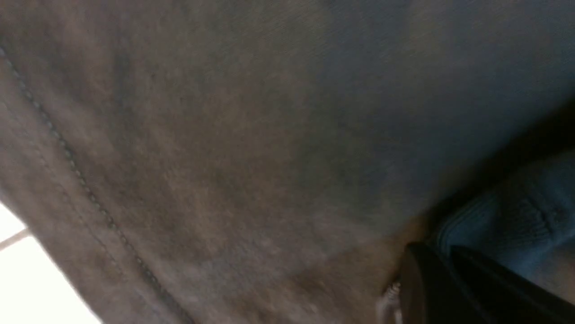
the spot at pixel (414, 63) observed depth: 110 millimetres
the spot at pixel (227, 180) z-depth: 117 millimetres
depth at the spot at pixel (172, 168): 113 millimetres
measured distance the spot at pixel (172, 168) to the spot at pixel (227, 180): 16 millimetres
